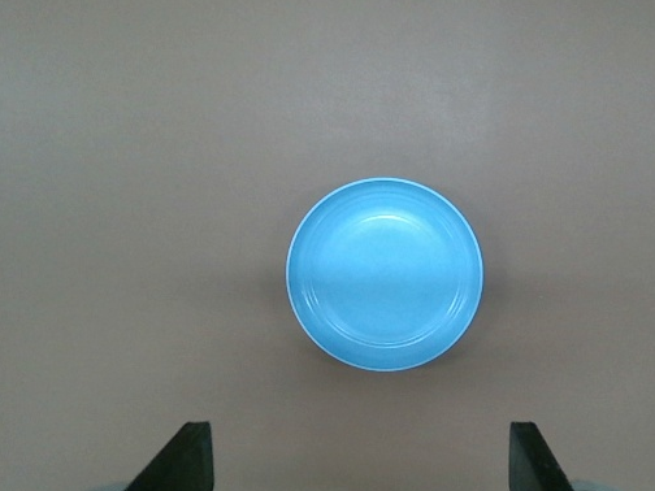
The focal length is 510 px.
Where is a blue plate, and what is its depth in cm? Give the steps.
Pixel: (385, 259)
Edges: (286, 274), (482, 274)
Size in the image = 482 - 286 = 196 px
Real size ≈ 19.7 cm
Distance from the camera = focal length · real size / size in the image = 510 · 19.7 / 196 = 51.3 cm
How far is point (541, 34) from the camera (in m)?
0.497
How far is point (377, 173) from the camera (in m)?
0.517
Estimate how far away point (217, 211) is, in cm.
52.2
